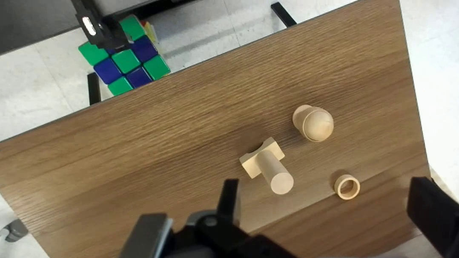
> Along the viewing direction, how far away is the wooden cylinder at pixel (x=279, y=178)? Tell me briefly.
I'd estimate 389 mm.
> Could you tell me whether the wooden cylinder at pixel (x=279, y=178) would fit into a gap 40 mm wide? Write 1 for yes and 0 for no.
1
